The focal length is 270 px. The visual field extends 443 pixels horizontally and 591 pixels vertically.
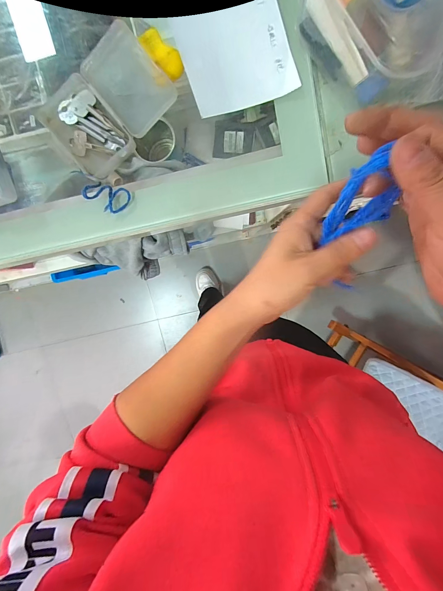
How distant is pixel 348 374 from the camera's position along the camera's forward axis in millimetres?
313

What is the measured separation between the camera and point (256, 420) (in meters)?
0.214

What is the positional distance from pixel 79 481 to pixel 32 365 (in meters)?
1.654

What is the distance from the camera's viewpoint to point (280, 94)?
0.994 ft

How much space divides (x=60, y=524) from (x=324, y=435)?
0.183 m

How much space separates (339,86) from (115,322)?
178.7 centimetres

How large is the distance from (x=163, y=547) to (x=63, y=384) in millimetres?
1844

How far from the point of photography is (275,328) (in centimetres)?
111.5

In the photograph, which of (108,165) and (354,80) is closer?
(354,80)

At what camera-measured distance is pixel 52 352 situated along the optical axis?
156.4cm

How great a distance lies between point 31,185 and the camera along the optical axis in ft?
2.033

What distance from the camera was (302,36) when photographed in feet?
0.945

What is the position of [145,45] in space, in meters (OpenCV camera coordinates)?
(-0.081, -0.266, 0.286)

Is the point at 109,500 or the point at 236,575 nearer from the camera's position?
the point at 236,575

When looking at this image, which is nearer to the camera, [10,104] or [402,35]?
[402,35]

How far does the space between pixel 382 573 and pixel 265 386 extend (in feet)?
0.608

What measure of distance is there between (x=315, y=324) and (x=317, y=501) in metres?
1.078

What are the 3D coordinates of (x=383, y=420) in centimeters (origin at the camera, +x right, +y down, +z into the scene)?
(13.1, 10.0, 21.6)

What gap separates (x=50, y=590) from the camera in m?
0.146

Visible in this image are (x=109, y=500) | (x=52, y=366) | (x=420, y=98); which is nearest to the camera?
(x=109, y=500)

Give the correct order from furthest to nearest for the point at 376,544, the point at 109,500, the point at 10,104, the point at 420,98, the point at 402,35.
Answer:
the point at 10,104
the point at 420,98
the point at 402,35
the point at 109,500
the point at 376,544

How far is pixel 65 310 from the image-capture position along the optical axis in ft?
5.151

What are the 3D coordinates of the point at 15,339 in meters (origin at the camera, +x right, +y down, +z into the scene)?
(-1.052, 0.227, 1.369)
